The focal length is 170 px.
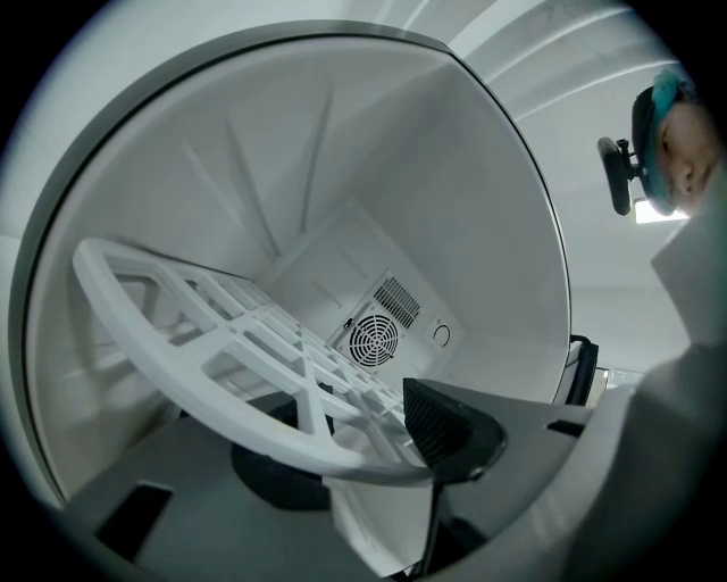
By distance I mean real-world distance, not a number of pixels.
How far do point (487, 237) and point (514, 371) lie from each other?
0.223 meters

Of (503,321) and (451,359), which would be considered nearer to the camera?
(503,321)

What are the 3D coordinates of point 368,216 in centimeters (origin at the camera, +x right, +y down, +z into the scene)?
(0.2, -11.6, 24.5)

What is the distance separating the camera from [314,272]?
22.3 centimetres

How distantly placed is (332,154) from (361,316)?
0.199m

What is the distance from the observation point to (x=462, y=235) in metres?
0.171

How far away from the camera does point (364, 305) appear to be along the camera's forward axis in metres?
0.249

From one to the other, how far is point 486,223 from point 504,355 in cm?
23.5

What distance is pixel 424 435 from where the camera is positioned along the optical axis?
6.9 centimetres

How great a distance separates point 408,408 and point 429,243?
0.196 metres

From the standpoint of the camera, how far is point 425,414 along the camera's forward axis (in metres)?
0.070

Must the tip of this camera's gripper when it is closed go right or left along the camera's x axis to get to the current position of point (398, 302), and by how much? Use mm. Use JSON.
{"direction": "right", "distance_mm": 42}

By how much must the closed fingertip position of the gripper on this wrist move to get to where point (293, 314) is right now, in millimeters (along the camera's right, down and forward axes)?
(-105, -26, 105)

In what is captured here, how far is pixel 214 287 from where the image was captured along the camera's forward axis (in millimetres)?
76

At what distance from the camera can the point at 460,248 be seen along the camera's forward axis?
0.187 meters

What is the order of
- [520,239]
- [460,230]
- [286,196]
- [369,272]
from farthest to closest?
[369,272]
[460,230]
[520,239]
[286,196]

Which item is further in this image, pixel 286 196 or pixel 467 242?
pixel 467 242

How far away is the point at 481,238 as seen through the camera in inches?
6.15

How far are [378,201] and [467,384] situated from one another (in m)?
0.330

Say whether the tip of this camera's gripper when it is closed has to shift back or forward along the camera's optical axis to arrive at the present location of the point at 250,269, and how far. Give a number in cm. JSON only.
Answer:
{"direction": "forward", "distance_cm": 3.0}

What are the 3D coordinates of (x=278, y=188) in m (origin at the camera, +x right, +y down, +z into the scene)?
(-0.046, -0.054, 0.075)

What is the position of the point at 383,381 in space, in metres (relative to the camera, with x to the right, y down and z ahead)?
(0.026, 0.146, 0.265)

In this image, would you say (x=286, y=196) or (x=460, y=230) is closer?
(x=286, y=196)

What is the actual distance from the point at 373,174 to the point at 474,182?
0.363 ft

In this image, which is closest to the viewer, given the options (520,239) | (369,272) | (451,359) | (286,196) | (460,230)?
(286,196)

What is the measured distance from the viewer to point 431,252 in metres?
0.230

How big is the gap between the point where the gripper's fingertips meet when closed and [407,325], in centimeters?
18.1
